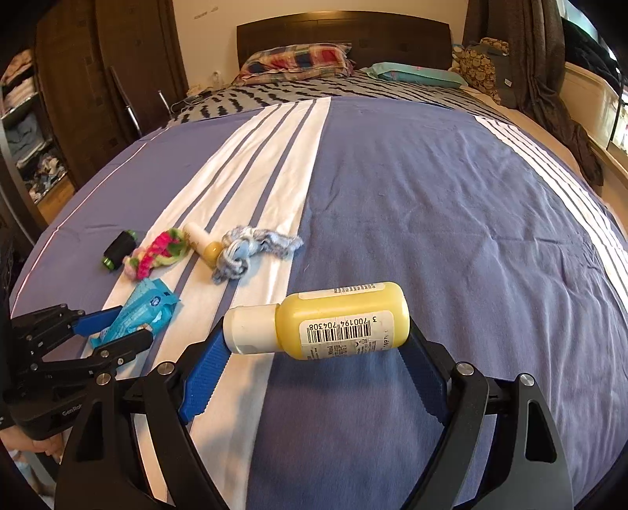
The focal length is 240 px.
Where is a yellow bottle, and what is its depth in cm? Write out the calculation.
Location: (337, 320)
Edges: (312, 291), (321, 359)
Apparent size = √((321 - 312)² + (359 - 291)²) = 69 px
Actual size ≈ 2.9 cm
Distance from the camera = focal length · actual size / apparent size = 240 · 2.9 / 69 = 10.1 cm
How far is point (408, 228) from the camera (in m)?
0.204
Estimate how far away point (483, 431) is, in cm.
8.4
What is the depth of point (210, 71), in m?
1.337
